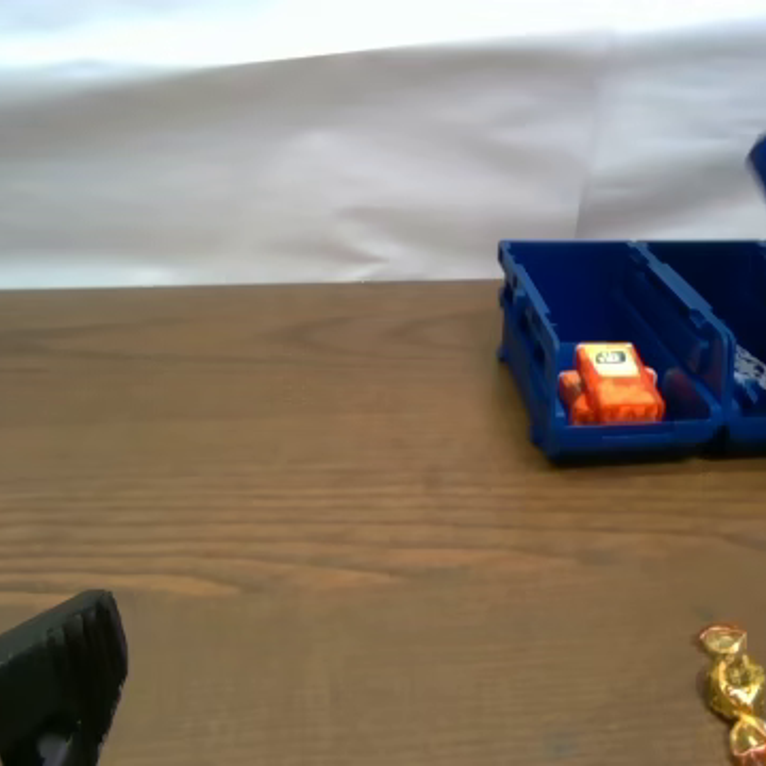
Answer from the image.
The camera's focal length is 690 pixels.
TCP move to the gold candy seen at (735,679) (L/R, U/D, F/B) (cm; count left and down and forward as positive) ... [-10.8, 15.1, 12.7]
